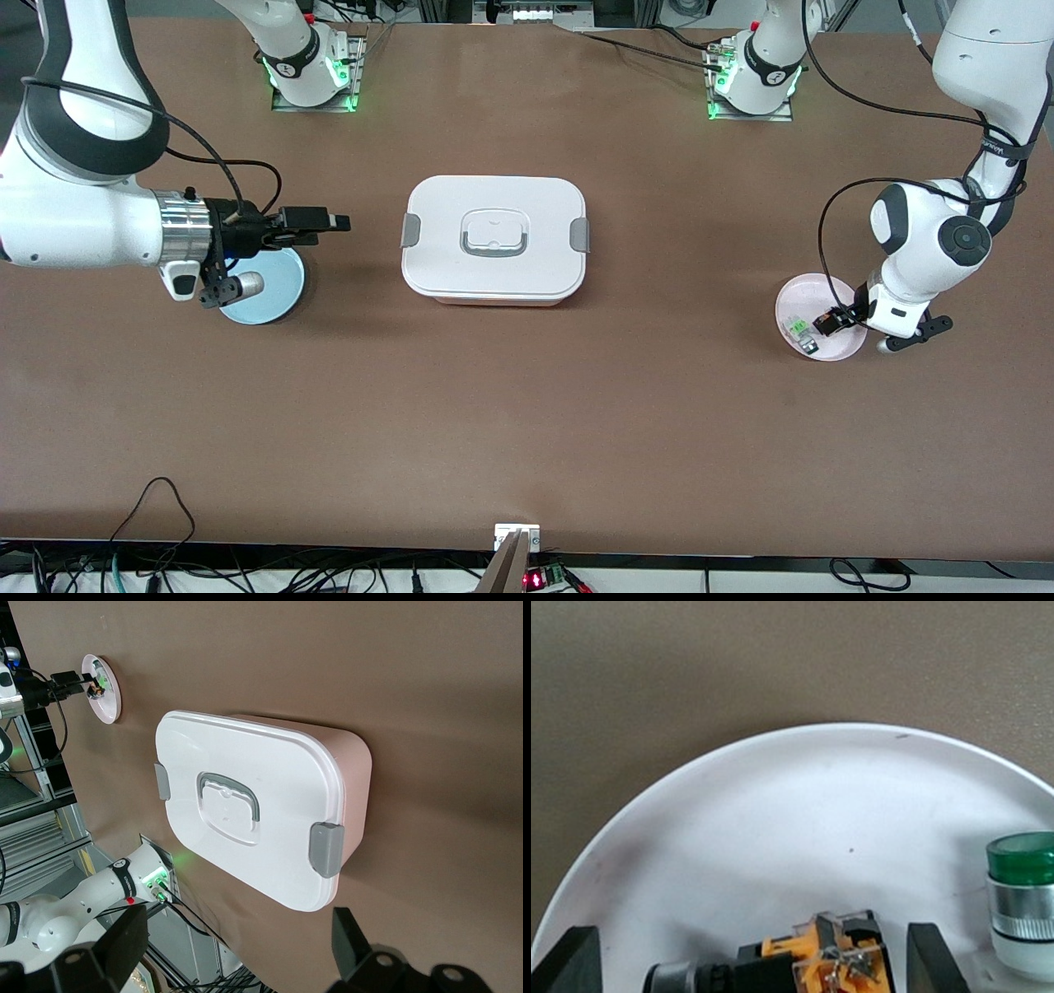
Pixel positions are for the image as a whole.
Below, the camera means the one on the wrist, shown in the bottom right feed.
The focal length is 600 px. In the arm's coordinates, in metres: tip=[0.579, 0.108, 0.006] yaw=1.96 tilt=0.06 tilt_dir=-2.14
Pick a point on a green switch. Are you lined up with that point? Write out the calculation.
Green switch: at (1040, 916)
Where the gripper would land: (755, 945)
Gap right in the picture ≈ 0.075 m
Gap up in the picture ≈ 0.010 m
Picture right, in the arm's axes = (cos(yaw), sin(yaw)) = (cos(1.96), sin(1.96)) = (-0.379, 0.925)
Picture up, in the arm's axes = (-sin(yaw), cos(yaw)) = (-0.925, -0.379)
Move = gap right · picture right + gap up · picture up = 0.075 · (-0.379, 0.925) + 0.010 · (-0.925, -0.379) = (-0.038, 0.066) m
Goal = tip + move = (0.579, 0.108) + (-0.038, 0.066) = (0.541, 0.174) m
Length of the move = √((-0.038)² + 0.066²) = 0.076 m
Lined up (within 0.02 m)? 0.076 ≥ 0.02, so no
